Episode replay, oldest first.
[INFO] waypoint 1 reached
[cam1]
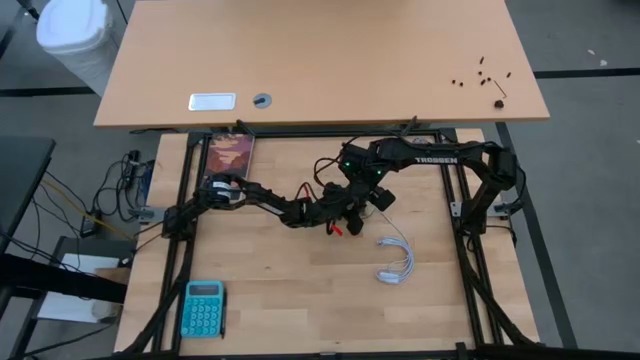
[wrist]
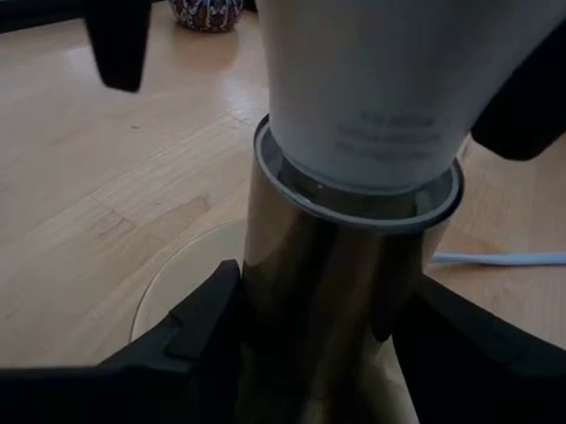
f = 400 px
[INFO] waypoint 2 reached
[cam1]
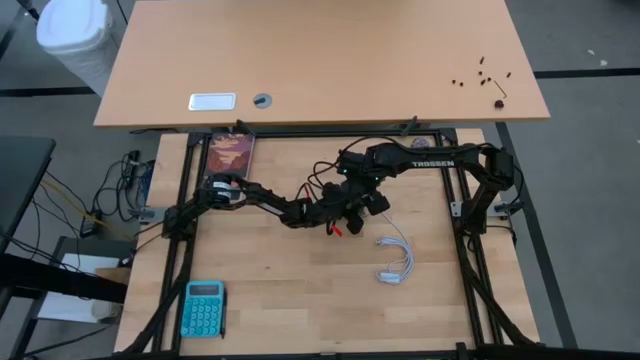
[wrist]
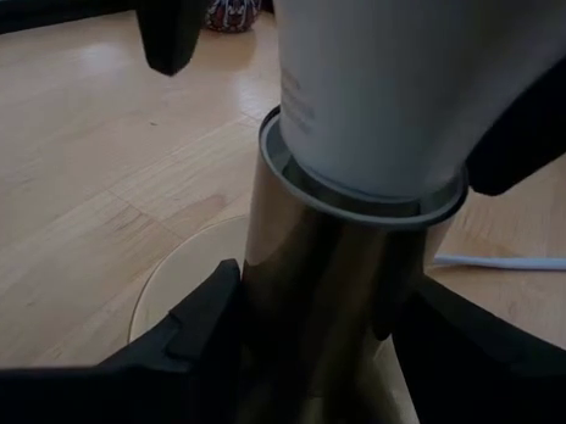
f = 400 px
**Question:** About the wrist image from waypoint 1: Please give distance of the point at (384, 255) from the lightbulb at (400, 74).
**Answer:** 1.2 in

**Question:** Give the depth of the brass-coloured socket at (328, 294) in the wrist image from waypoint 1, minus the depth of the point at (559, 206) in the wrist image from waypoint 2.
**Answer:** -5.6 in

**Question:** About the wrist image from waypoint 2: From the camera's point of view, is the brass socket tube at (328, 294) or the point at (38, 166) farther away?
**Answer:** the point at (38, 166)

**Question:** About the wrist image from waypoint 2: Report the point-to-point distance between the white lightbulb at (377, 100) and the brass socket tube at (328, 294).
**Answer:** 1.5 in

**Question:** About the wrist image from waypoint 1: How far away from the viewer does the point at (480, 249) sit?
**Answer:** 7.1 in

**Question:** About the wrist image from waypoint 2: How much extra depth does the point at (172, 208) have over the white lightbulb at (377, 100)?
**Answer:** 4.4 in

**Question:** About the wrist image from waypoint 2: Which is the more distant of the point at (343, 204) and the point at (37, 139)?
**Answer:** the point at (37, 139)

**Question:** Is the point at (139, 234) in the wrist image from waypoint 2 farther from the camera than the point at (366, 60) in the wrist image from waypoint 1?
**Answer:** yes

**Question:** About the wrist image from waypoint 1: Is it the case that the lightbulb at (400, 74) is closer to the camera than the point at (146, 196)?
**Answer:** yes

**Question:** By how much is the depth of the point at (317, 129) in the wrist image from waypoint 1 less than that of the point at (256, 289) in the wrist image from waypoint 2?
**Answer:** 1.1 in

